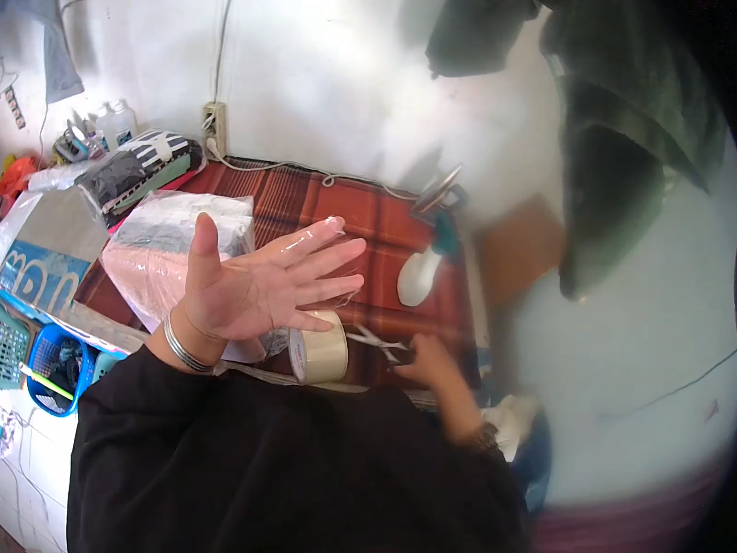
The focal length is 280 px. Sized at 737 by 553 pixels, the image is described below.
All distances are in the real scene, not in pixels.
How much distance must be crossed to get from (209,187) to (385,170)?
1.768 ft

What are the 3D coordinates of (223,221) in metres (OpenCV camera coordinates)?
(-0.172, -0.069, 0.304)

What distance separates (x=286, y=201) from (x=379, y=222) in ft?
0.874

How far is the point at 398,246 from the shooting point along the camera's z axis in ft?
2.509

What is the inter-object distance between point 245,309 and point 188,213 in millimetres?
183

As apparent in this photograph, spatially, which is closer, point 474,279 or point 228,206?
point 228,206

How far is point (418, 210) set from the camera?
32.48 inches

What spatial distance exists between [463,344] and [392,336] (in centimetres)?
19.0

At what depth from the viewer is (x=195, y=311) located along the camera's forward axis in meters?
0.193

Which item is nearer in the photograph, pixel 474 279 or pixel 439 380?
pixel 439 380

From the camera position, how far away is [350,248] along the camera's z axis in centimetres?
23.2

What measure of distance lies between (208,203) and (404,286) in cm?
44.4

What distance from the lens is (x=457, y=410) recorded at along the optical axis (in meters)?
0.381

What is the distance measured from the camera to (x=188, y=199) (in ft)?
1.107

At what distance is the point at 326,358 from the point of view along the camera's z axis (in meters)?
0.298

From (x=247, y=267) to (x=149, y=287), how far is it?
174 mm

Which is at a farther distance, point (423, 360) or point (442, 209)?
point (442, 209)

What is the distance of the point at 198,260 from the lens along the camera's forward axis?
0.553 feet

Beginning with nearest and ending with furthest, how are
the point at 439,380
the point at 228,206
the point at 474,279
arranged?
1. the point at 228,206
2. the point at 439,380
3. the point at 474,279

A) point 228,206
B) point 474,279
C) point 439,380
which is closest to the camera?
point 228,206

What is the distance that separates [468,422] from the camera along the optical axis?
14.34 inches

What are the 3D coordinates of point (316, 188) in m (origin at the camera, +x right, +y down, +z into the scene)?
(-0.146, -0.258, 0.791)

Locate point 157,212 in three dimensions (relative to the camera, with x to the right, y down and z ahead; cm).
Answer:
(-28.2, -9.3, 30.1)
